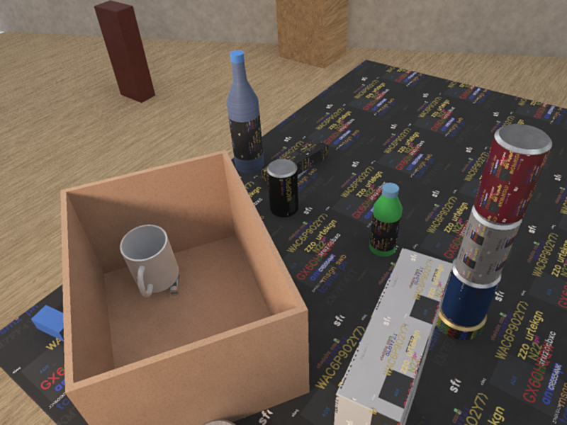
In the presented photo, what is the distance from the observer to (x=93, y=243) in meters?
0.896

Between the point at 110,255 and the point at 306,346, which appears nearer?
the point at 306,346

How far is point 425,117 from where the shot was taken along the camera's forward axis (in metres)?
1.351

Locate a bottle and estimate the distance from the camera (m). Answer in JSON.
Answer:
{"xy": [385, 222], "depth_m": 0.893}

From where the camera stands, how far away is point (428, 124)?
132.5 cm

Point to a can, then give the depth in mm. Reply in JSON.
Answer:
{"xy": [512, 173], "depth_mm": 575}

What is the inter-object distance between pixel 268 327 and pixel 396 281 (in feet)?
0.604

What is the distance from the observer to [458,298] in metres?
0.745

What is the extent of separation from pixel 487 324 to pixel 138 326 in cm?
62.9

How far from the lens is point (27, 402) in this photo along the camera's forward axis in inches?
66.68

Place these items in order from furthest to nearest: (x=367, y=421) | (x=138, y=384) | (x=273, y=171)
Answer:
(x=273, y=171)
(x=138, y=384)
(x=367, y=421)

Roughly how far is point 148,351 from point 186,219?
0.266 metres

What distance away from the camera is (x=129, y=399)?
58.2 centimetres

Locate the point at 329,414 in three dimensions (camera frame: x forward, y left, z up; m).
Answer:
(0.718, -0.071, -0.313)

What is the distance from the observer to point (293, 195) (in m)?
1.022

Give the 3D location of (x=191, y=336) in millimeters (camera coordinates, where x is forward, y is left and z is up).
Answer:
(830, 164, -223)

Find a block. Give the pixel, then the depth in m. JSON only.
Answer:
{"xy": [50, 321], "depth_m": 0.835}

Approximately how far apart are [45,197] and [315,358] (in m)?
2.295

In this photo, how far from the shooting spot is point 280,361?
2.149 feet

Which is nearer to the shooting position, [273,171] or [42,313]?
[42,313]
